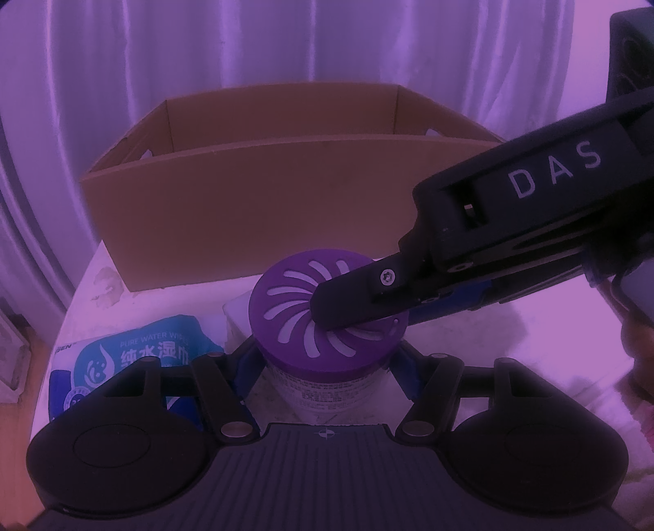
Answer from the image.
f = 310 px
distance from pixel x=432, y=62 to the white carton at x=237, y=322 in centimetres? About 60.6 centimeters.
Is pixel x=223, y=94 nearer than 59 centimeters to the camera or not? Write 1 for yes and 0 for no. 1
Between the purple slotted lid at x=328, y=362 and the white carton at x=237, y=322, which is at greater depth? The white carton.
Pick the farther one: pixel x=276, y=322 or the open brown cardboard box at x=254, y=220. The open brown cardboard box at x=254, y=220.
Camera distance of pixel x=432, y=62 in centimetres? About 48.4 centimeters.
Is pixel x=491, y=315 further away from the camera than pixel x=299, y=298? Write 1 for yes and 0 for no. 1
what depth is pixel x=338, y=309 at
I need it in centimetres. About 9.8 centimeters.
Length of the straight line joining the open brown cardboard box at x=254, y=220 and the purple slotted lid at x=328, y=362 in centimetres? About 14.9 centimeters.
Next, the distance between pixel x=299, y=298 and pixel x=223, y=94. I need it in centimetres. About 40.0 centimeters.
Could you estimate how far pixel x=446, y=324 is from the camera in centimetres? About 21.1 centimeters.
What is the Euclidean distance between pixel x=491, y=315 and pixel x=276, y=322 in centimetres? About 19.1 centimeters.
